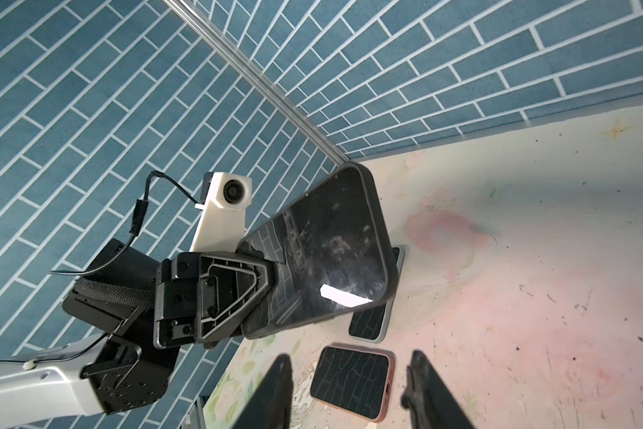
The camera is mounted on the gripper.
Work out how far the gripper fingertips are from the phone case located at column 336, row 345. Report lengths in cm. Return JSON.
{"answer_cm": 42.5}

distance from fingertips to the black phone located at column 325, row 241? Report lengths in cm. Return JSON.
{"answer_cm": 8.6}

